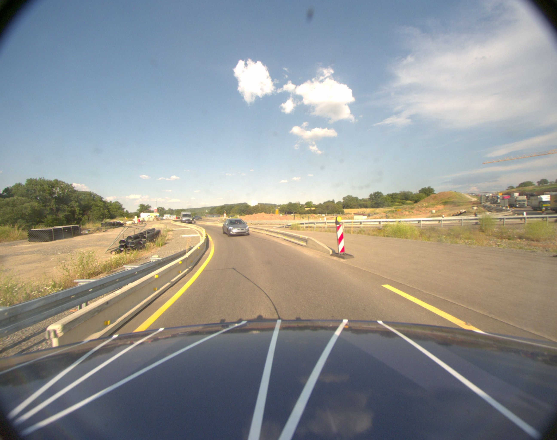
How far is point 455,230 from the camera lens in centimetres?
1607

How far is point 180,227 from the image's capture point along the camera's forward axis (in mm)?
29187

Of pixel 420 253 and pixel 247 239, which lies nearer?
pixel 420 253

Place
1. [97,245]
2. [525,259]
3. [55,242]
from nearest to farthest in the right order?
[525,259], [97,245], [55,242]

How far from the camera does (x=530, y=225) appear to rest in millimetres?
13881

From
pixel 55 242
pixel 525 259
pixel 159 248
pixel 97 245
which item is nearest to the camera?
pixel 525 259

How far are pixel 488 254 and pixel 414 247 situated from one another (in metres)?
2.25

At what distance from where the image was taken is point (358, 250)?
860cm

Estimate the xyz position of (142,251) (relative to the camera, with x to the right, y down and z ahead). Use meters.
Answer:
(-8.38, 1.79, 11.92)

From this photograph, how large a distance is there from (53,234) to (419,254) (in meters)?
26.8

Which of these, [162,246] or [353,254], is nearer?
[353,254]

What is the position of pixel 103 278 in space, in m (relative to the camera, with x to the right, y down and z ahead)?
(-5.65, 1.78, 6.26)

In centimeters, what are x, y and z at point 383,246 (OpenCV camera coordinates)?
(490, 117, 924)

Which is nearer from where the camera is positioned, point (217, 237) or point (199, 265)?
point (199, 265)

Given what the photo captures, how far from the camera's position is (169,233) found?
21.4 m

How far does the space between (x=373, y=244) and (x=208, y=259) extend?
803 centimetres

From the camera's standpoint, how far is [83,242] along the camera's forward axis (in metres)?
16.1

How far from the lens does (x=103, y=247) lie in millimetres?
14037

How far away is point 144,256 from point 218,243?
4075mm

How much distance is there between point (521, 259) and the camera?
590cm

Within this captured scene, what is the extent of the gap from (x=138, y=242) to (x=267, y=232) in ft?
29.5

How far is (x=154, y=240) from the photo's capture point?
14.0m

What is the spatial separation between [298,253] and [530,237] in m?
17.7
